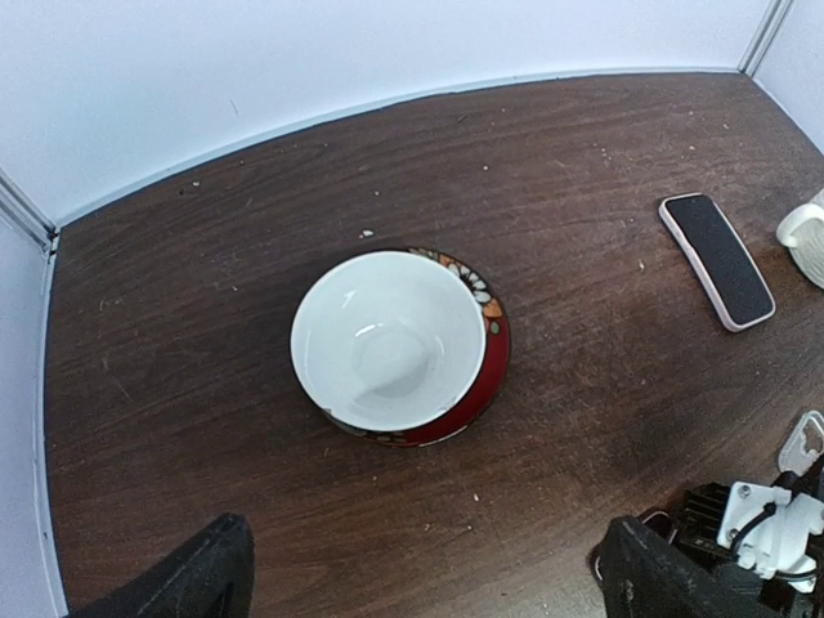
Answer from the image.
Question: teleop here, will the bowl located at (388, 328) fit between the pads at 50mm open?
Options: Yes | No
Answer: No

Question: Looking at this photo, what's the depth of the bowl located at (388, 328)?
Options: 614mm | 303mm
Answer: 303mm

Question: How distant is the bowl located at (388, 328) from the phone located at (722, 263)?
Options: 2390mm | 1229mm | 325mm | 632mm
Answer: 325mm

